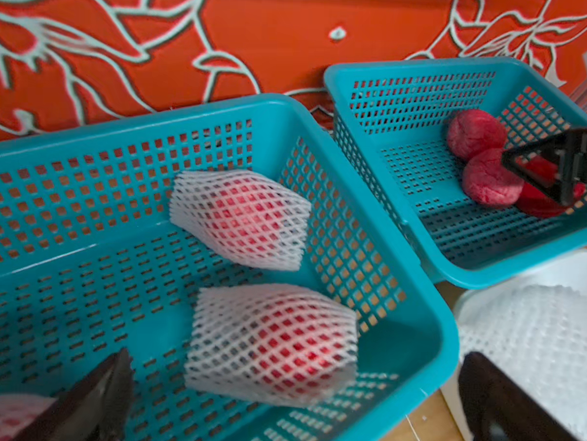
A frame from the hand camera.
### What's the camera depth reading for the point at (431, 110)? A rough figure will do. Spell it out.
Forty-seven centimetres

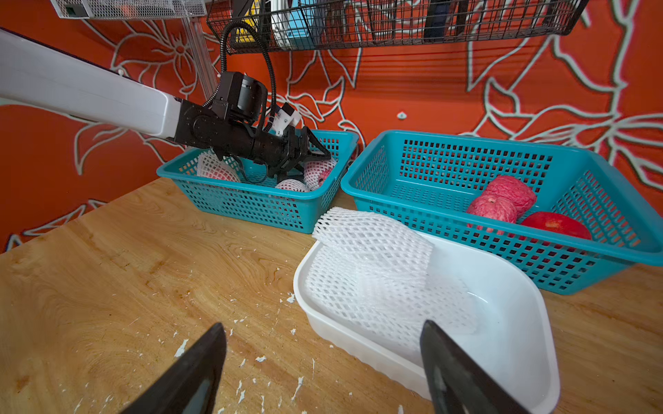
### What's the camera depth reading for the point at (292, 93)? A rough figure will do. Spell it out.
Sixty-four centimetres

